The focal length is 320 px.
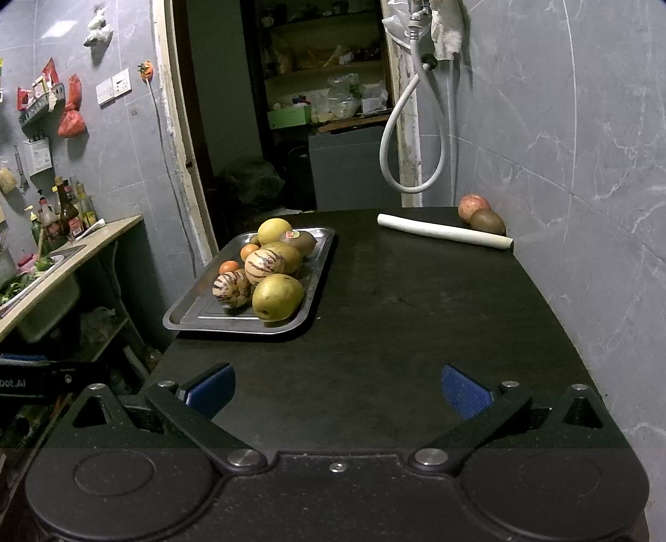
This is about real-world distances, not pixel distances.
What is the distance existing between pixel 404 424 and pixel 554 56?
433mm

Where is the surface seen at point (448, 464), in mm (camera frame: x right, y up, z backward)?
(22, -36, -50)

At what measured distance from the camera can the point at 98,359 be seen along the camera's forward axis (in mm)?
1098

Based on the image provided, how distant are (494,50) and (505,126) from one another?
0.480ft

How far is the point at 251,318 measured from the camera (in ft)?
1.33

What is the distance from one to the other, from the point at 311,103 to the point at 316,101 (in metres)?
0.04

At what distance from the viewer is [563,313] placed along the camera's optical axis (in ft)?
1.02

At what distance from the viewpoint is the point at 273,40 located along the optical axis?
1.78 m

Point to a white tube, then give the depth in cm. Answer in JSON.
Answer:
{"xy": [444, 231], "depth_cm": 52.7}

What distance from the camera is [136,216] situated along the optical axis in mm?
1055

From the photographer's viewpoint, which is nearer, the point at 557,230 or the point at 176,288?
the point at 557,230

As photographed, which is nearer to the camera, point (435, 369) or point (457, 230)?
point (435, 369)

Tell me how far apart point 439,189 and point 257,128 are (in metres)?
1.61

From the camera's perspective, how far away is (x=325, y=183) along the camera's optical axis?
134.8cm

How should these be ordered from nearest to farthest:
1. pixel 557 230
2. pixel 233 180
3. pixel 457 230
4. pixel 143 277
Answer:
pixel 557 230 < pixel 457 230 < pixel 143 277 < pixel 233 180

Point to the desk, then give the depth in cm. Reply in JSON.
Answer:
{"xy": [420, 314], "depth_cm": 36.9}

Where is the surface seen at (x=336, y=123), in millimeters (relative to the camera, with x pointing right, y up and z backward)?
(13, 655, -1320)

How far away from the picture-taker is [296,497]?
4.3 centimetres

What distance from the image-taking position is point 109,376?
114.9 cm
